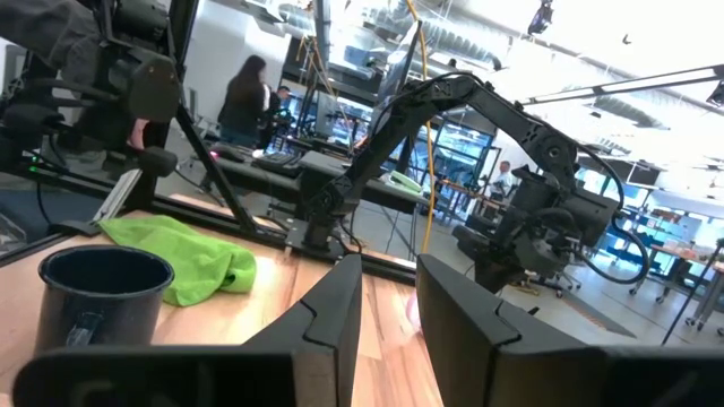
Q: How far is point column 655, row 225 from me, looking through this camera? Give it in m.
A: approximately 4.84 meters
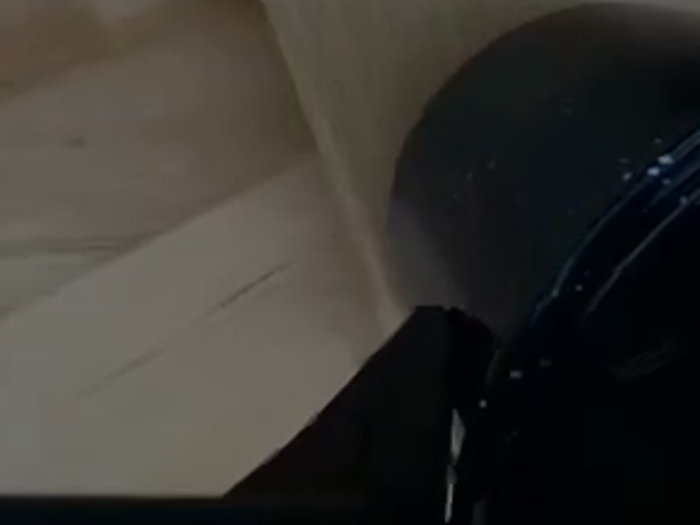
Q: How far is point column 27, row 51 from me, looking through this camera? Give it in m.
A: approximately 0.17 meters
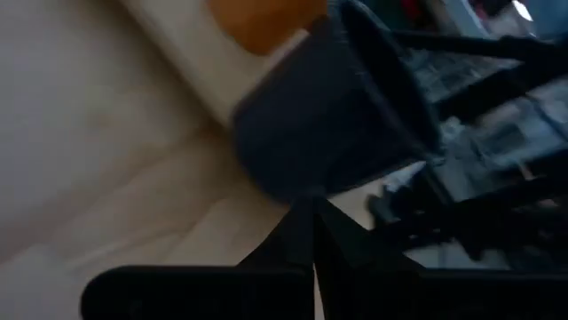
Q: How far is point column 392, row 260 from me, looking through this camera? Give it in m.
A: approximately 0.06 meters
